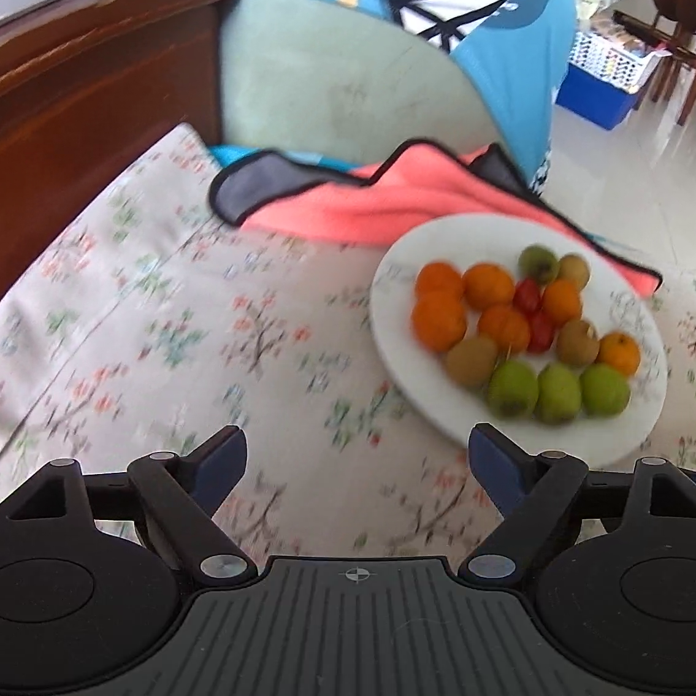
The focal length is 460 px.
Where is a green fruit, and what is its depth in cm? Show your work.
Pixel: (512, 390)
Opposite edges: (512, 360), (512, 417)
Size in the image = 417 - 360 = 57 px
Physical size ≈ 3.0 cm
Depth = focal length * physical size / size in the image = 460 * 3.0 / 57 = 24.2 cm
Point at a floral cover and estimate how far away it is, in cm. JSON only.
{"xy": [159, 326], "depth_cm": 26.1}
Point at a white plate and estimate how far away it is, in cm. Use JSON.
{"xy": [462, 240], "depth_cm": 32.0}
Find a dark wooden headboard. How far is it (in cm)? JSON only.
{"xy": [2, 140], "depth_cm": 18.5}
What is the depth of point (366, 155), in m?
0.415
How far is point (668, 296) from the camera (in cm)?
33.9
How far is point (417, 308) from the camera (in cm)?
25.2
